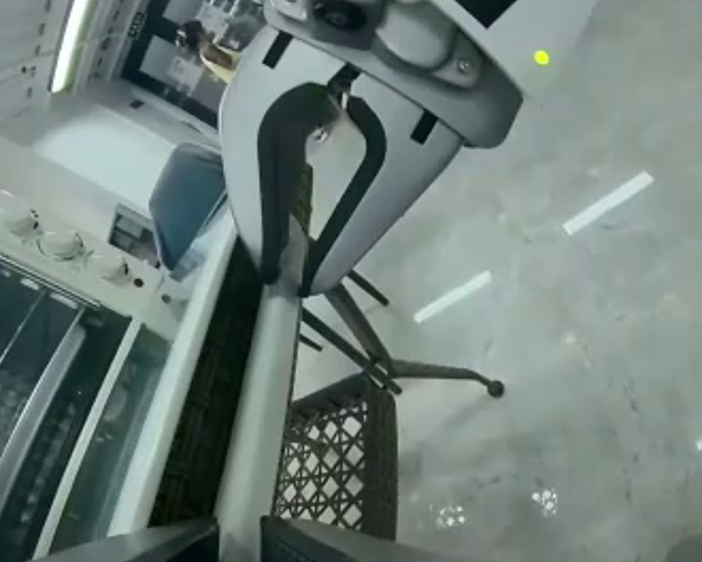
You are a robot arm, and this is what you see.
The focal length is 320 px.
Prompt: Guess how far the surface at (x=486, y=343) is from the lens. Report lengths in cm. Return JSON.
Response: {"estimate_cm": 82.7}

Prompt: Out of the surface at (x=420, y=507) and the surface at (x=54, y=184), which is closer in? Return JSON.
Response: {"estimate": "surface at (x=420, y=507)"}

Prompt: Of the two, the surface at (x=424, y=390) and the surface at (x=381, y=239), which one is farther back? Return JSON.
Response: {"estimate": "surface at (x=381, y=239)"}

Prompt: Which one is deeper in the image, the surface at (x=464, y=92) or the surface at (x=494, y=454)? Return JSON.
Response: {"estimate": "surface at (x=494, y=454)"}

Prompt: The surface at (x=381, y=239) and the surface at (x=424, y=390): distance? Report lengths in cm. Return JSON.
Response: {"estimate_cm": 67.5}

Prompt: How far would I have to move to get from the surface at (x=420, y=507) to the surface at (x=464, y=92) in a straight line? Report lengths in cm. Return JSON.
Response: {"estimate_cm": 81.8}

